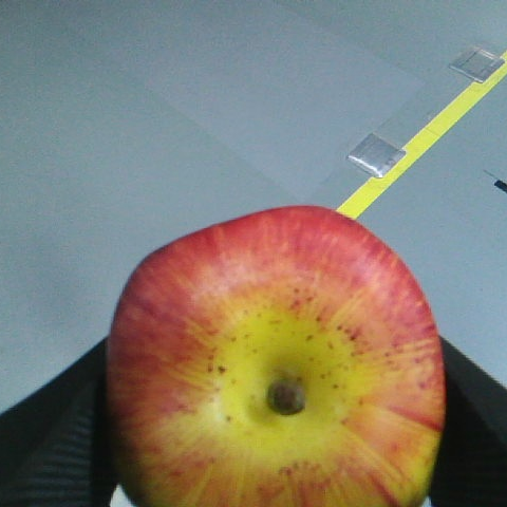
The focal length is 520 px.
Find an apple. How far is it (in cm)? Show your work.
Position in the image: (276, 370)
Edges: (107, 356), (440, 356)
Size in the image = 440 - 107 = 333 px
Physical size: about 6.3 cm
Depth = focal length * physical size / size in the image = 520 * 6.3 / 333 = 9.8 cm
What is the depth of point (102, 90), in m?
1.71
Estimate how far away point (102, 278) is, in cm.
133.6
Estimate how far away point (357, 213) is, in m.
1.33
